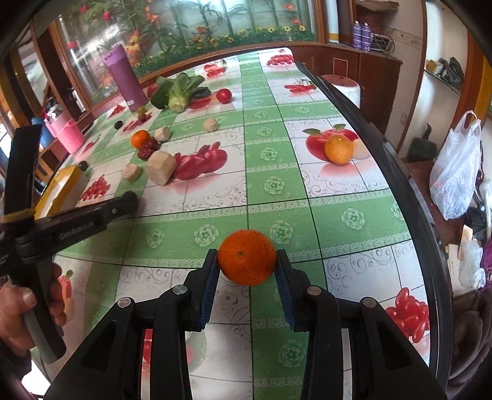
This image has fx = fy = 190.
The orange at (247,257) width? Reply in plain English.
Answer: Looks like 0.035 m.
What's the range from the camera to the orange at (247,257)? Reply in plain English.
Answer: I'd say 0.102 m.
